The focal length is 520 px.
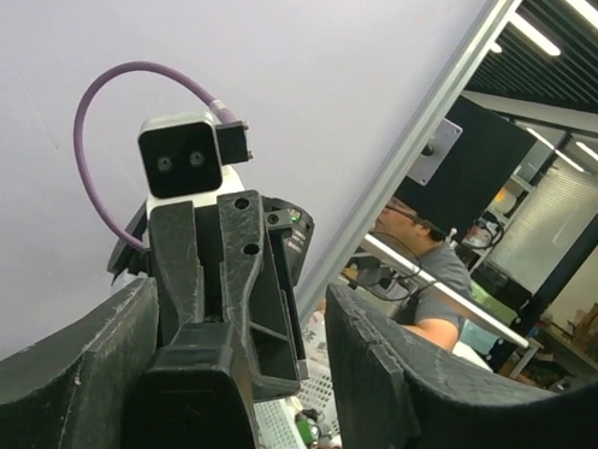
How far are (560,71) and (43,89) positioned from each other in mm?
4803

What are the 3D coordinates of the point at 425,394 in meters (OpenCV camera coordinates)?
(0.017, 0.023, 0.072)

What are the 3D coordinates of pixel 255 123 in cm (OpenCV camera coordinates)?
(-6.2, -14.1, 72.2)

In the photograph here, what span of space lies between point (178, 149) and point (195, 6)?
45.1cm

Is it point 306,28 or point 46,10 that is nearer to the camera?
point 46,10

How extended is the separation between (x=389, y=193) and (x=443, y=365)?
70.6cm

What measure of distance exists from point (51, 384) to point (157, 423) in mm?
46

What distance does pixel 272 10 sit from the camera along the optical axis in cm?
68.5

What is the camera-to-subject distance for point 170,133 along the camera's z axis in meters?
0.277

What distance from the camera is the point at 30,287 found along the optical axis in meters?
0.704

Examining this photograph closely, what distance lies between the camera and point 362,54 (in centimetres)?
73.4

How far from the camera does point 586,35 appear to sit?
12.257 feet

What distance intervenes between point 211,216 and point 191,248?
0.032 m

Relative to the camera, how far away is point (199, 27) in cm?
66.7

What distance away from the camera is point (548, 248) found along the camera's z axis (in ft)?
15.815

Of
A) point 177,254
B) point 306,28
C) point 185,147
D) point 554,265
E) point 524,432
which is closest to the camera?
point 524,432

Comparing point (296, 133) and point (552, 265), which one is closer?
point (296, 133)

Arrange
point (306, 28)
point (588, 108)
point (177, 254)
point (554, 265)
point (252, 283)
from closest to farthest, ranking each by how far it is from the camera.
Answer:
point (252, 283)
point (177, 254)
point (306, 28)
point (554, 265)
point (588, 108)

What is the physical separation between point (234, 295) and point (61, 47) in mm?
561

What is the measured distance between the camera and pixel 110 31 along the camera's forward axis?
25.16 inches

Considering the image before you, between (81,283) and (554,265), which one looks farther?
(554,265)

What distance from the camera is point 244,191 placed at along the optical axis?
268mm

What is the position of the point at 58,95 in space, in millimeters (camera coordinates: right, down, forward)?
(-311, -167, 643)
